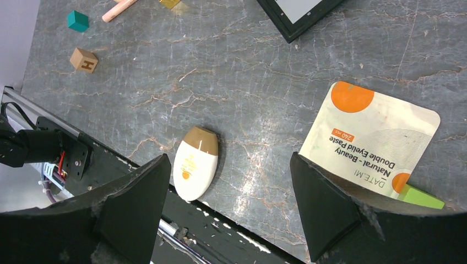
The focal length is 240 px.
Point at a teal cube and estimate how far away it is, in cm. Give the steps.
Pixel: (78, 21)
Endpoints: (74, 30), (81, 14)
Size in the image = √((81 − 74)² + (30 − 14)²) = 17 px
Actual size ≈ 3.3 cm
Distance = focal length × actual size / size in the image = 240 × 3.3 / 17 = 46.6 cm
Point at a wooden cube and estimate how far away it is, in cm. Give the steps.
Pixel: (83, 60)
Endpoints: (80, 69), (87, 51)
Size in the image = √((87 − 80)² + (69 − 51)²) = 19 px
Actual size ≈ 3.6 cm
Distance = focal length × actual size / size in the image = 240 × 3.6 / 19 = 45.5 cm
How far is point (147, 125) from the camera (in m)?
0.38
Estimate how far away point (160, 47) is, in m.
0.37
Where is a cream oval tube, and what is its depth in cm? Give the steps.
Pixel: (195, 163)
Endpoints: (186, 200), (204, 129)
Size in the image = √((204 − 186)² + (200 − 129)²) = 73 px
Actual size ≈ 9.9 cm
Distance = focal length × actual size / size in the image = 240 × 9.9 / 73 = 32.5 cm
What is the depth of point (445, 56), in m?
0.21
